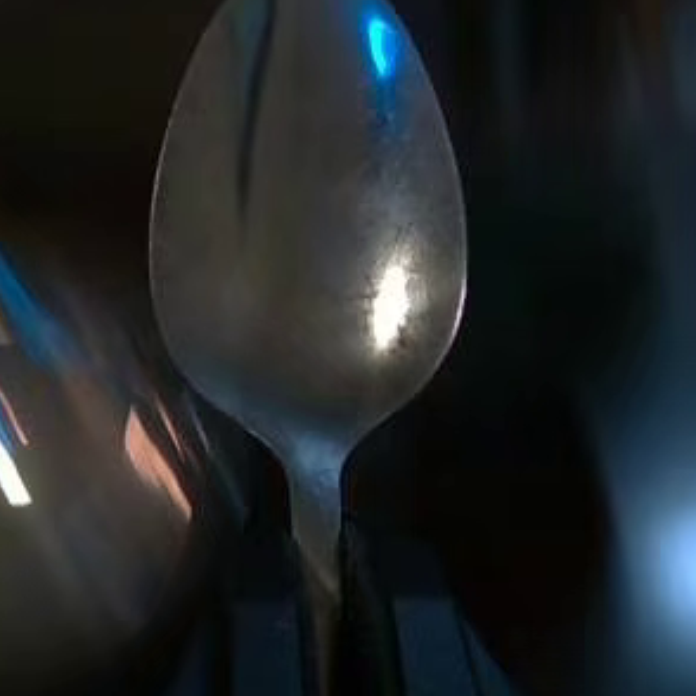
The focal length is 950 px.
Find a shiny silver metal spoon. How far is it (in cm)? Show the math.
Location: (308, 200)
Edges: (159, 319), (458, 319)
Apparent span = 458 - 159 = 299 px
Real span ≈ 3.8 cm
Distance = focal length * real span / apparent span = 950 * 3.8 / 299 = 12.1 cm
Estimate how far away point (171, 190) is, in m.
0.12
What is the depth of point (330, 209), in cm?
11.7
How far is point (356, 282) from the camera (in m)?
0.12
